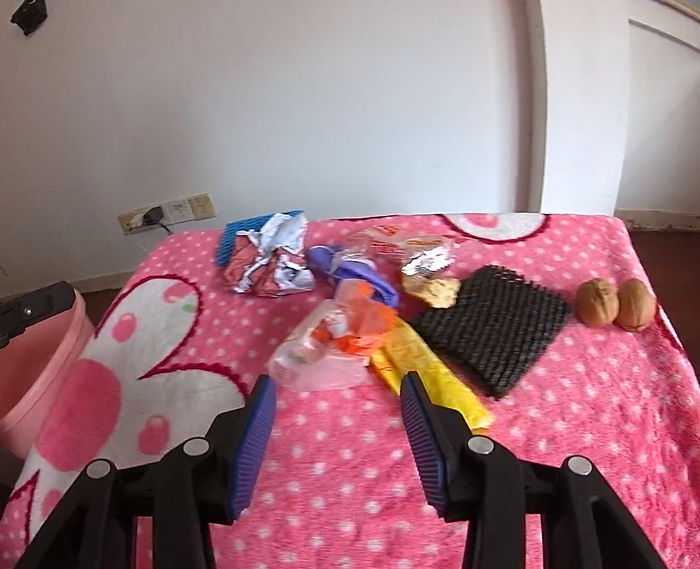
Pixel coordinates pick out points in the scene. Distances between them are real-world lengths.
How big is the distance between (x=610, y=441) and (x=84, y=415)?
372 millimetres

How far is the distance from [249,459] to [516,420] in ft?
0.498

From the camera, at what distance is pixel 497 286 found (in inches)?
8.93

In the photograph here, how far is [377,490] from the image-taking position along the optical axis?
0.499ft

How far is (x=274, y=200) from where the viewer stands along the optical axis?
0.998 metres

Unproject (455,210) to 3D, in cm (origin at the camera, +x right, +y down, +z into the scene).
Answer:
(31.2, -22.1, 97.1)

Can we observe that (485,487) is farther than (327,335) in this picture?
No

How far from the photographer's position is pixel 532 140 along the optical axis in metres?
0.796

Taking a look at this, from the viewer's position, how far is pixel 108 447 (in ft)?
0.602

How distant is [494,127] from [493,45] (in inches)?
8.95

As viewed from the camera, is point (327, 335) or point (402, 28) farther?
point (402, 28)

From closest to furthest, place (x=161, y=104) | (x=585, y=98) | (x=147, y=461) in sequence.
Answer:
(x=147, y=461)
(x=585, y=98)
(x=161, y=104)

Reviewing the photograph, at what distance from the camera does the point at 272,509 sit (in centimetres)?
14.9

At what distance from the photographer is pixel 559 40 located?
517 mm

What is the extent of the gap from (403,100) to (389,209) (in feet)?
1.077

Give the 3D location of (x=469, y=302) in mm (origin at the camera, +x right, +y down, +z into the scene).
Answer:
(80, 11, 219)

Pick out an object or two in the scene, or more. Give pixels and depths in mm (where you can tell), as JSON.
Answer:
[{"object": "snack packet", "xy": [399, 244], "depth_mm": 239}, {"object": "pink blanket", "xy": [594, 420], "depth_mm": 151}, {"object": "clear plastic bag", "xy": [321, 358]}, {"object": "purple bag", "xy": [355, 269], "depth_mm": 243}, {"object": "yellow wrapper", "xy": [432, 369], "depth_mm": 176}, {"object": "blue foam net", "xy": [227, 243]}]

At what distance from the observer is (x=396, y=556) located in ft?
0.402
